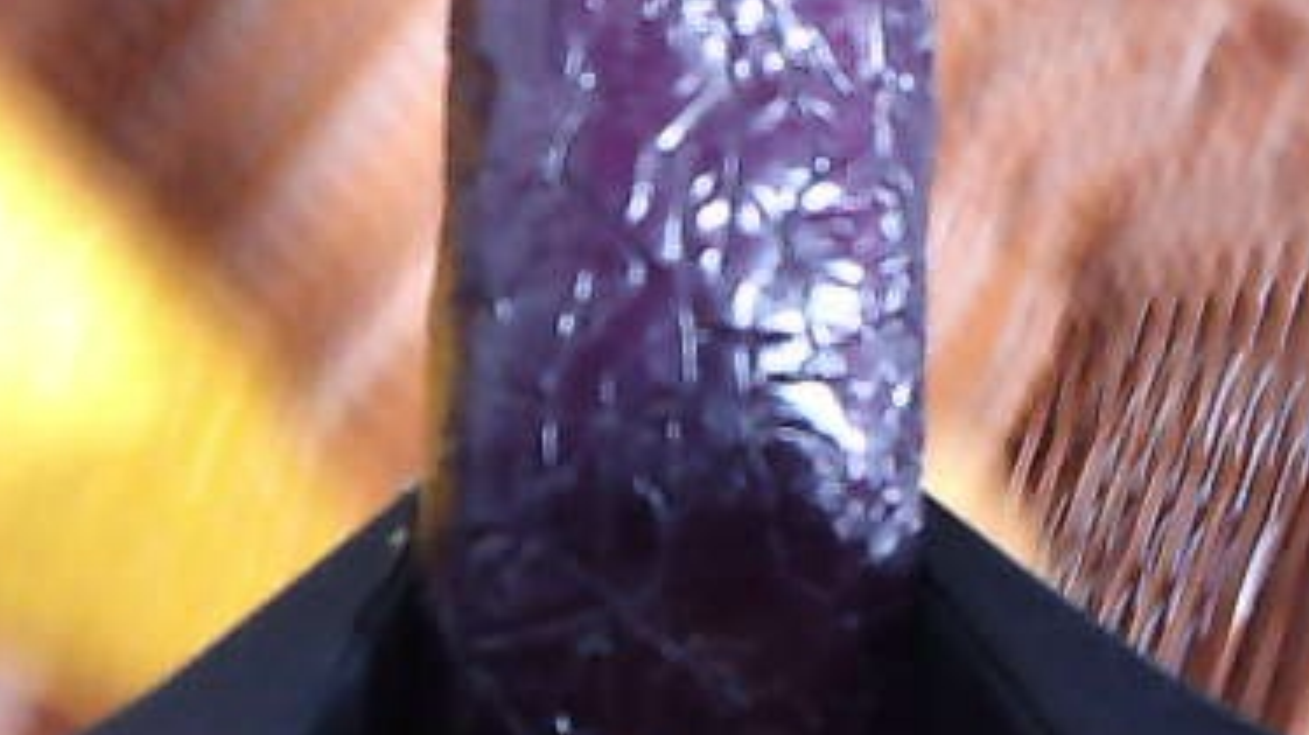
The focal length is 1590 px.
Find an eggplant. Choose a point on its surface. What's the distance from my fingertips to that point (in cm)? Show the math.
Where the fingertips would meet: at (658, 536), depth ~ 13.3 cm
Eggplant: at (684, 180), depth ~ 9.4 cm
Forward = object depth - fingertip depth = 9.4 - 13.3 = -3.9 cm
Right of the fingertips ~ 0.2 cm
Down from the fingertips ~ -2.9 cm
Distance = sqrt(forward**2 + right**2 + down**2) = sqrt((-3.9)**2 + 0.2**2 + (-2.9)**2) = 4.9 cm
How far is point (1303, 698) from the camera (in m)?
0.23
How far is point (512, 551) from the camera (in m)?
0.09
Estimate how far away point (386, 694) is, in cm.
9.4
